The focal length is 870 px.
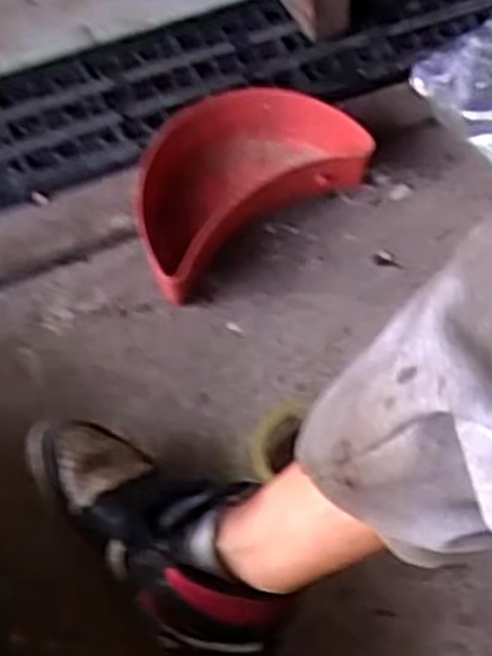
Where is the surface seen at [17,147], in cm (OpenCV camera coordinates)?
(-23.3, -18.2, 94.0)

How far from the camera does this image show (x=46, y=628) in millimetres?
706

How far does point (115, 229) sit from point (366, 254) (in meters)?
0.254

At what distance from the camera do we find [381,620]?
0.678 meters

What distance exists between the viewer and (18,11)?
1.008 metres

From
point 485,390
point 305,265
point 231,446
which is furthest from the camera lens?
point 305,265

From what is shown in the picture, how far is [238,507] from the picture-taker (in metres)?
0.604

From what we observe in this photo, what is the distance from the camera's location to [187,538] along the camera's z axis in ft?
1.991

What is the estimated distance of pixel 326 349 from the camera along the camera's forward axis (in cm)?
84.0

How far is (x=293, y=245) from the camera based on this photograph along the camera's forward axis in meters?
0.910

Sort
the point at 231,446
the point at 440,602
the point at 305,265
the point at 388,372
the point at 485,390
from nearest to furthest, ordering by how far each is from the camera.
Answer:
the point at 485,390, the point at 388,372, the point at 440,602, the point at 231,446, the point at 305,265

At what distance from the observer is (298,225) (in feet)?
3.003

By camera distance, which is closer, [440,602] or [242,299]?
[440,602]

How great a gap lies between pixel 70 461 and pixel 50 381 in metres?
0.173

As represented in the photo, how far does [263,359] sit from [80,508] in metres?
0.242

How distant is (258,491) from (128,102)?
52.1 centimetres

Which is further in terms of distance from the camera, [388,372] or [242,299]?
[242,299]

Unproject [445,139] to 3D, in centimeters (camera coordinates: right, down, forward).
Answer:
(21.5, -20.0, 95.2)

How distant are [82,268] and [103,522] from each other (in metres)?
0.322

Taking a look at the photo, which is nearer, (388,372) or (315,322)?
(388,372)

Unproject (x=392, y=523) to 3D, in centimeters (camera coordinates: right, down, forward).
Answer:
(8.3, 11.1, 48.3)

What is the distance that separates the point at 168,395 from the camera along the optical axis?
0.838 m

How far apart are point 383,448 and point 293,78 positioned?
1.978 feet
